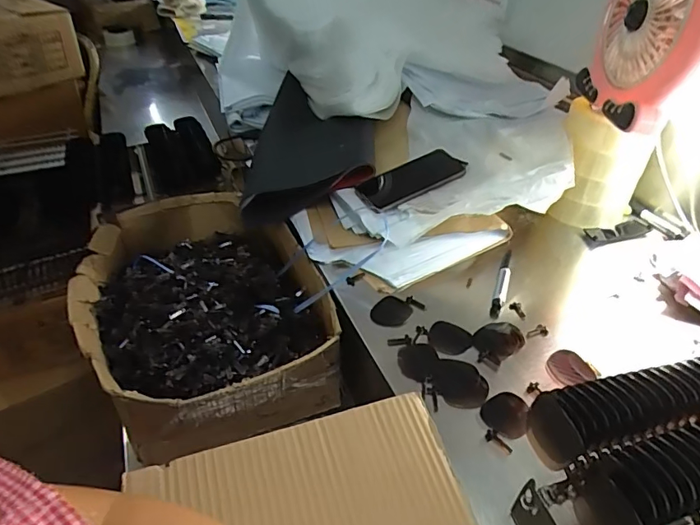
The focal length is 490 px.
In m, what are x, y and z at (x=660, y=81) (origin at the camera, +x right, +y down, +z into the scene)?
(0.405, -0.235, 0.630)

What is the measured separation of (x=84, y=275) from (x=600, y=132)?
31.80 inches

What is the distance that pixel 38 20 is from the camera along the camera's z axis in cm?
141.0

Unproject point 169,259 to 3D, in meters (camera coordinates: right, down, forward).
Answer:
(-0.288, -0.004, 0.796)

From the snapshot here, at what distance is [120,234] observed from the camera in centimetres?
82.4

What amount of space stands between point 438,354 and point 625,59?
522mm

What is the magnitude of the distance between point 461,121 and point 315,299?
39.2cm

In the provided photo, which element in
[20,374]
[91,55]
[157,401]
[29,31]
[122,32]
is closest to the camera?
[157,401]

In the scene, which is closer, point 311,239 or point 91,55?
point 311,239

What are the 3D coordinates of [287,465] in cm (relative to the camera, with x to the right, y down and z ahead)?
(-5.4, 17.5, 42.5)

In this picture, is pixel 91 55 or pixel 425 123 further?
pixel 91 55

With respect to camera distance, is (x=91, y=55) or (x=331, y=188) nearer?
(x=331, y=188)

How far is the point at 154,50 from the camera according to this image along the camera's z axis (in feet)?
6.837

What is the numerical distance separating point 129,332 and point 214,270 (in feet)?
0.507

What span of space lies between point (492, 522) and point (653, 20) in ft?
2.218

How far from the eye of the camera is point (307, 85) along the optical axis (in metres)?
1.059

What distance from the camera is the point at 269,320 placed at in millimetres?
677

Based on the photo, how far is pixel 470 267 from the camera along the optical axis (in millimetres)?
826

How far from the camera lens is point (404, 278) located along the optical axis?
683 millimetres

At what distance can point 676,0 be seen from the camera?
634mm

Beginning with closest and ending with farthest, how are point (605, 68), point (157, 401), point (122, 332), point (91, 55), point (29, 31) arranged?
point (157, 401) < point (122, 332) < point (605, 68) < point (29, 31) < point (91, 55)

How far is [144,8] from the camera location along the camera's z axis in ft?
7.183

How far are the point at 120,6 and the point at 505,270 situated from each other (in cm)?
247.8
